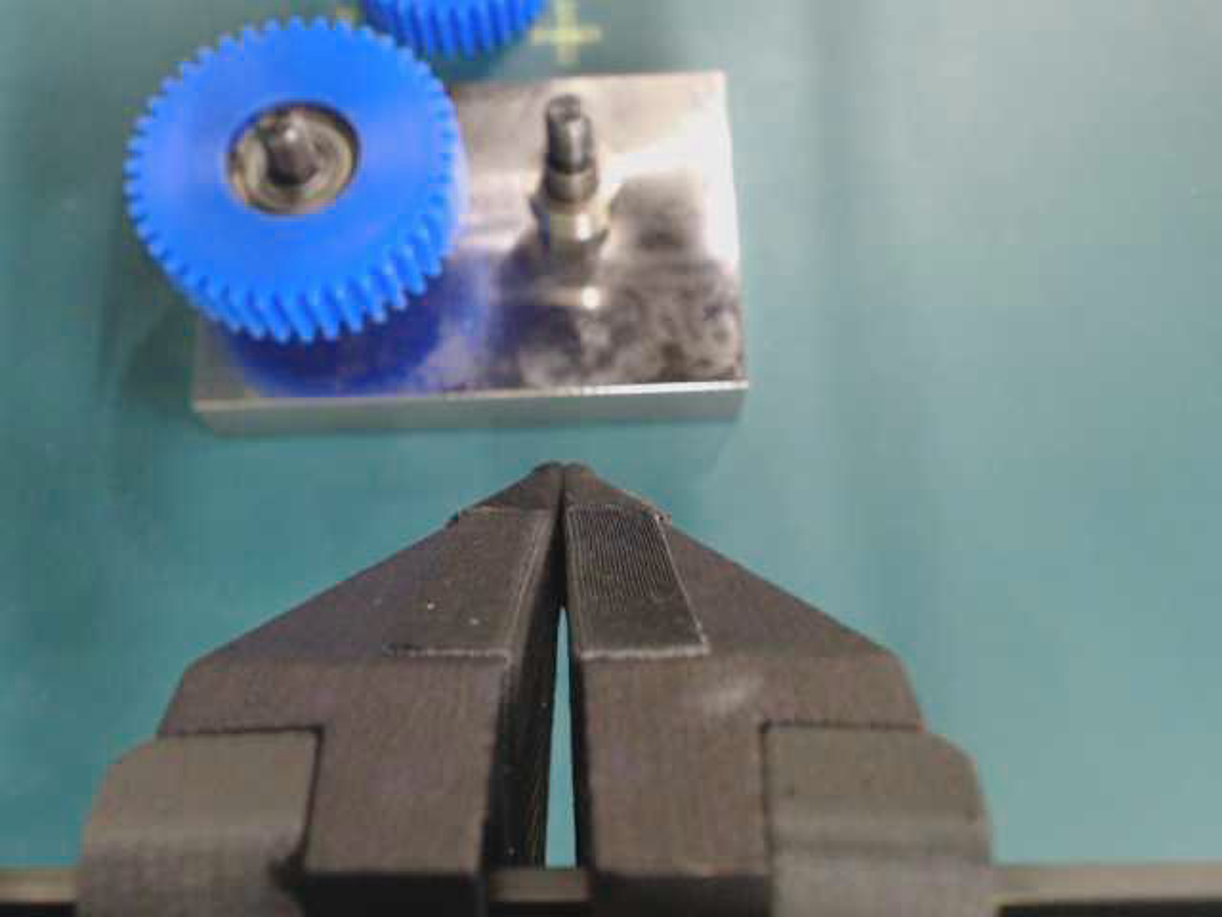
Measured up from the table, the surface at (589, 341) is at 2.0 cm.
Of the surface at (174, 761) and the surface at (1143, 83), the surface at (174, 761) is higher.
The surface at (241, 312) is 5.6 cm above the table.
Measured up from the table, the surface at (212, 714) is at 23.6 cm.
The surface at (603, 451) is 0.0 cm above the table.
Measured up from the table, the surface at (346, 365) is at 2.0 cm.
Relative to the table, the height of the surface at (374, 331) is 2.0 cm.
